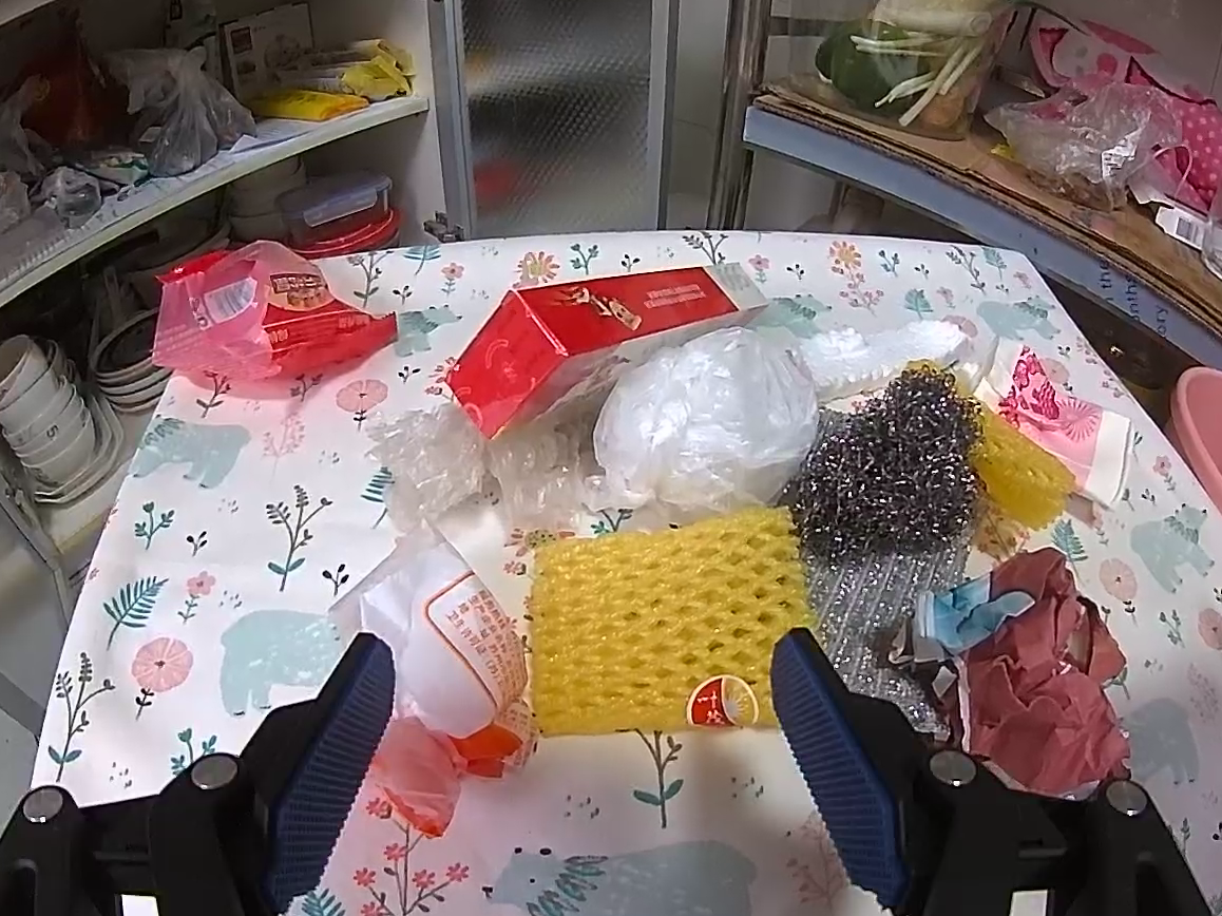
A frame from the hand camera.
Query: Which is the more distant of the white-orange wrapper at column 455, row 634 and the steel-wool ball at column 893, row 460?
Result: The steel-wool ball
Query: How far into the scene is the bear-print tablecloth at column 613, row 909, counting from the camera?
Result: 13.4cm
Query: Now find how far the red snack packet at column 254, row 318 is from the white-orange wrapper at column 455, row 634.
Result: 16.7cm
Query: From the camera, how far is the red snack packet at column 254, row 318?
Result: 23.2cm
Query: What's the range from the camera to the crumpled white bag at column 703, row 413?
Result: 18.7cm
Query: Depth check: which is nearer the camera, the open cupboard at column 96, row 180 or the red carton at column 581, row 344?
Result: The red carton
